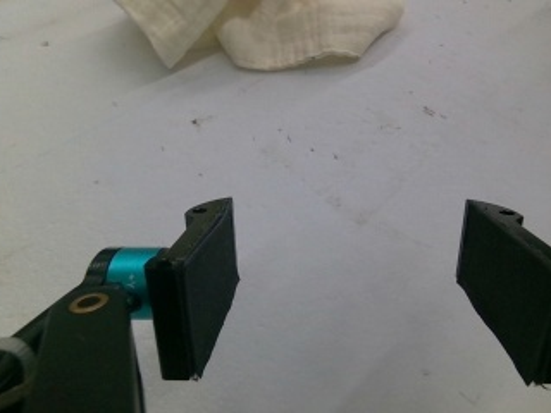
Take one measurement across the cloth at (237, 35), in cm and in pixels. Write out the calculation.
True size ~ 16.0 cm
Endpoints: (147, 35), (379, 35)
Apparent size = 379 - 147 = 232 px
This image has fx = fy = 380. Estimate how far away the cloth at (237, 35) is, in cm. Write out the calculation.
Distance from the camera = focal length * true size / apparent size = 380 * 16.0 / 232 = 26.2 cm
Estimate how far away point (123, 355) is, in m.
0.054
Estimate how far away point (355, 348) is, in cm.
14.9
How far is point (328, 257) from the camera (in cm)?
17.4
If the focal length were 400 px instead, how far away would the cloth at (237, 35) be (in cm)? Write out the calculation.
Distance from the camera = focal length * true size / apparent size = 400 * 16.0 / 232 = 27.6 cm
